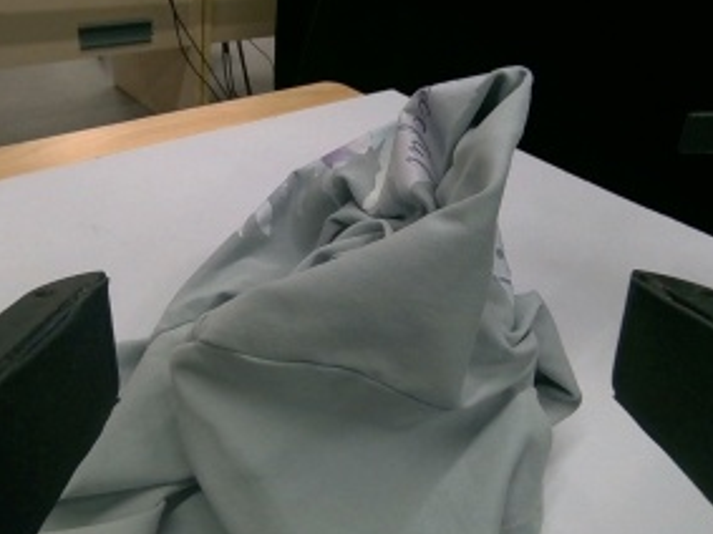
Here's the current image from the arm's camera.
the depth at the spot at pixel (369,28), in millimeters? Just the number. 1255
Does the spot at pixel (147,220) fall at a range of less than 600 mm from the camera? yes
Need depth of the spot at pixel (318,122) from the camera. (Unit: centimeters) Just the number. 58.9
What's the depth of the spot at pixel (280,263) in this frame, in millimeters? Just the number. 299
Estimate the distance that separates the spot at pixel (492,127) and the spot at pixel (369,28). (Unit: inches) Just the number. 45.3
